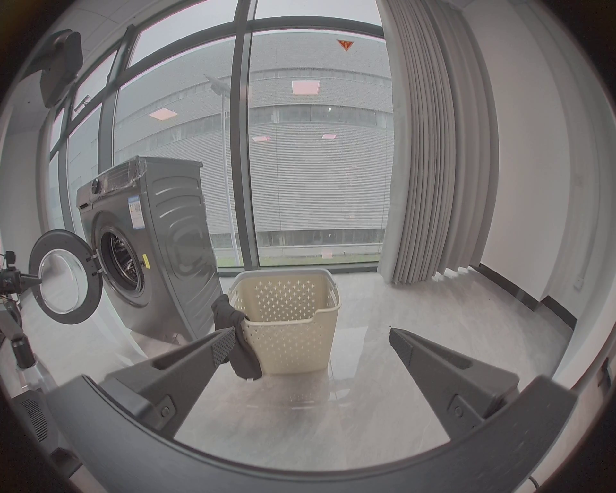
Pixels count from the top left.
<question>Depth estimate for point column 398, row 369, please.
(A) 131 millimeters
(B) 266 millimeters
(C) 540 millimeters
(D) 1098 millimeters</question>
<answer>C</answer>
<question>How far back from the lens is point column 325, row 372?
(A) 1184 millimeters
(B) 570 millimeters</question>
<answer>B</answer>
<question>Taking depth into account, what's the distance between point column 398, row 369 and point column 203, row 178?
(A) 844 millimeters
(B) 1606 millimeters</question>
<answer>B</answer>
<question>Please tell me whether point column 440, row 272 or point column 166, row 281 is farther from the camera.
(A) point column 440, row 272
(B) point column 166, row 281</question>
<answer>A</answer>
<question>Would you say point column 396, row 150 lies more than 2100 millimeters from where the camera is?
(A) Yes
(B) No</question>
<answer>B</answer>
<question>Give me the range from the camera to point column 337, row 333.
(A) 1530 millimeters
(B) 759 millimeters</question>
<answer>B</answer>
